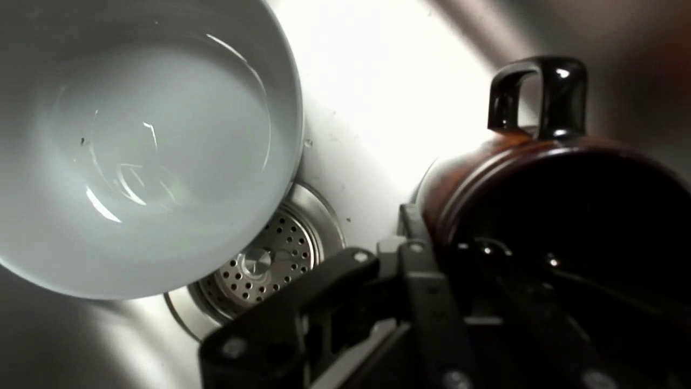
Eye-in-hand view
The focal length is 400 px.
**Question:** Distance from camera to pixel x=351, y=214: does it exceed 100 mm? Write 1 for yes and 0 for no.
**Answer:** 1

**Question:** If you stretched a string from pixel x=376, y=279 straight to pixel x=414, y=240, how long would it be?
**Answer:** ~22 mm

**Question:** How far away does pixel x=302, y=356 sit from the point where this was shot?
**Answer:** That's 90 mm.

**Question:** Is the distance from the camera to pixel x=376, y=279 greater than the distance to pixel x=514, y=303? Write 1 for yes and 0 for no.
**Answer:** 1

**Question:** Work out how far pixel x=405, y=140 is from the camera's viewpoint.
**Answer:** Close to 254 mm.

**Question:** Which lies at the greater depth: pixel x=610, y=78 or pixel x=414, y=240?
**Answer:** The farther one is pixel x=610, y=78.

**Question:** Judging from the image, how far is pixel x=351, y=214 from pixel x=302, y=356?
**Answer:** roughly 167 mm

